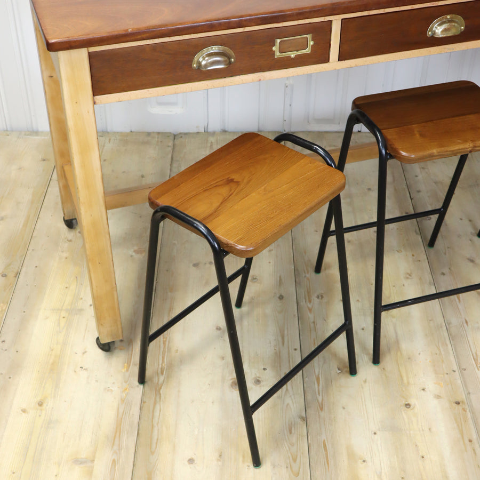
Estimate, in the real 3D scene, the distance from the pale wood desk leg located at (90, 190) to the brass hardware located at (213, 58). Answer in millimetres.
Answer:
360 mm
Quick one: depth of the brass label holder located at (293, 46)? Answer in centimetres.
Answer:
182.9 cm
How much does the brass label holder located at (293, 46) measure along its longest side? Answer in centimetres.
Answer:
8.2 cm
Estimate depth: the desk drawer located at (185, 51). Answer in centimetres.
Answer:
176.9 cm
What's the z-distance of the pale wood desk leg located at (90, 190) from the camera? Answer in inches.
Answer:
72.6 in
